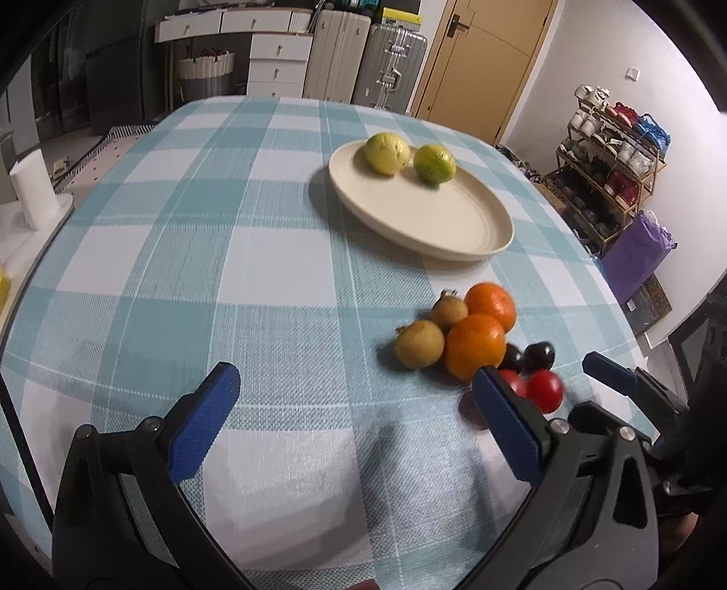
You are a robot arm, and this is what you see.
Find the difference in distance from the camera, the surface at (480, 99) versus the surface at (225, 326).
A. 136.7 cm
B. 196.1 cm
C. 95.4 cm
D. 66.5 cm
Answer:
B.
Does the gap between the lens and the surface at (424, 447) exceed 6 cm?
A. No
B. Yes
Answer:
B.
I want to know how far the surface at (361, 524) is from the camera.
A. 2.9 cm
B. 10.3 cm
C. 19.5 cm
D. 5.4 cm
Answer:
B.
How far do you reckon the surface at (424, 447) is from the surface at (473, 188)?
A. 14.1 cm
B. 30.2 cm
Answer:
B.
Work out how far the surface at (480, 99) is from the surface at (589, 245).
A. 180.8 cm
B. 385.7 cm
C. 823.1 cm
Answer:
A.
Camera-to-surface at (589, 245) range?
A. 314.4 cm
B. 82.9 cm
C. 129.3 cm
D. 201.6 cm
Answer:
C.
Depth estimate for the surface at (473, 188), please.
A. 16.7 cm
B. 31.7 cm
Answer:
B.
